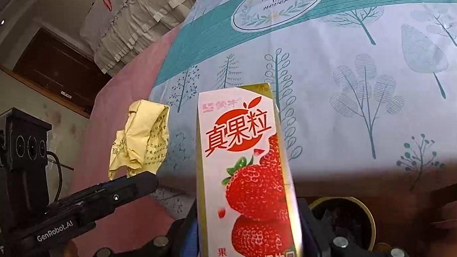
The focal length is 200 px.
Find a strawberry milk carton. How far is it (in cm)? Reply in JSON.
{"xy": [250, 228], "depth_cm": 9.3}
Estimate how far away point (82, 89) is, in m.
2.354
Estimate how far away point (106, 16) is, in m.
1.322
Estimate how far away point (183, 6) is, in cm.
125.8
